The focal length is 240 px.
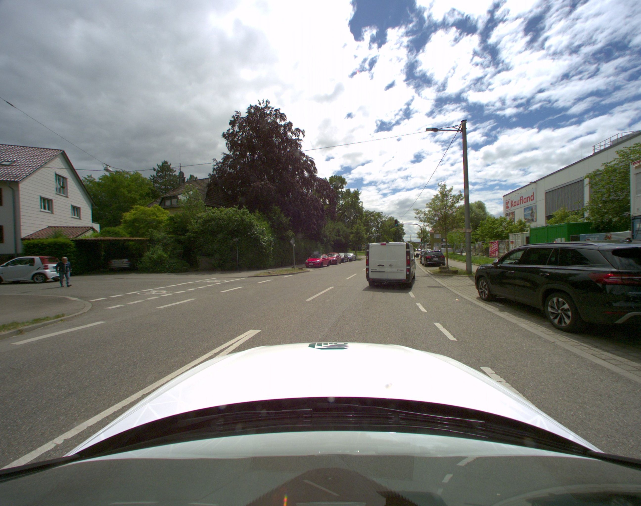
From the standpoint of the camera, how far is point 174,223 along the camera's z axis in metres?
22.3

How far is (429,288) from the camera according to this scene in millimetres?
9900

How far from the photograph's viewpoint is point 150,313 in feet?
22.6

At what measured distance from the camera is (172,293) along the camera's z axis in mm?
10487

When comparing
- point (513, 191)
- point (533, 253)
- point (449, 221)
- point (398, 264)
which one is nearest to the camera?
point (533, 253)

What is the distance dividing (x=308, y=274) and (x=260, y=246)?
7.04 meters

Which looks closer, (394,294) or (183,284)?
(394,294)

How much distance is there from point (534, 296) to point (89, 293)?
16.1m

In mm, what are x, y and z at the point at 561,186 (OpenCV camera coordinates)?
(31144, -8442, 31633)

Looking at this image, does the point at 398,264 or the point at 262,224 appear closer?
the point at 398,264

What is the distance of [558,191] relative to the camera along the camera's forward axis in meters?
32.2

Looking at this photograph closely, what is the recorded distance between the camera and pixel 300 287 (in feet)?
34.7

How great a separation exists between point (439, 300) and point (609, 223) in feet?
60.2

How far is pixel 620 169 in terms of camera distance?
597 inches

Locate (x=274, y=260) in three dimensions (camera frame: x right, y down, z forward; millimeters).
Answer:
(-5065, 892, 23879)

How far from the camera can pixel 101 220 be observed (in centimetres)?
3955

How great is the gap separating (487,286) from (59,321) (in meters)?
11.7

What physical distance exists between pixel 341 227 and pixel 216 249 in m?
27.3

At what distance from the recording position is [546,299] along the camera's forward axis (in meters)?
4.79

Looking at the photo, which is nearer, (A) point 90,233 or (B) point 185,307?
(B) point 185,307

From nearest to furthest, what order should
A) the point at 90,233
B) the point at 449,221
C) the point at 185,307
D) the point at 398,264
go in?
the point at 185,307 → the point at 398,264 → the point at 449,221 → the point at 90,233

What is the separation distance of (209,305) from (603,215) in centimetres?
2386

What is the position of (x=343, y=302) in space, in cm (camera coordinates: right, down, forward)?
(58, 153, 732)
